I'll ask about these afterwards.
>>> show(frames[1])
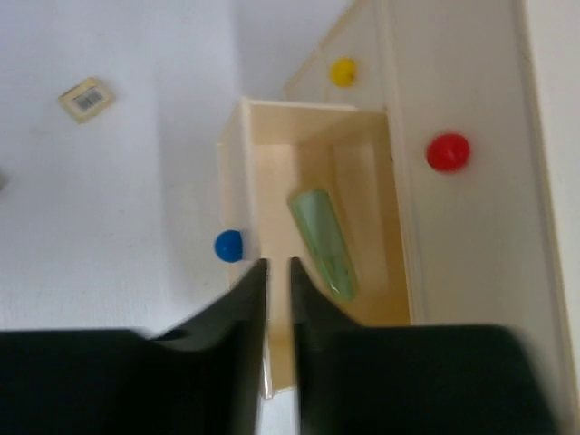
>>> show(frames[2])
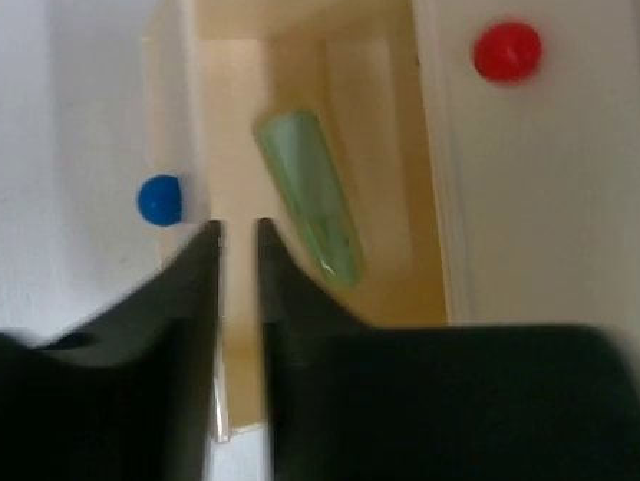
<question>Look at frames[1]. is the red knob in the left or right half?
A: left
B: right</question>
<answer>B</answer>
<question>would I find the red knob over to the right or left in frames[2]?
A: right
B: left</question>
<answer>A</answer>
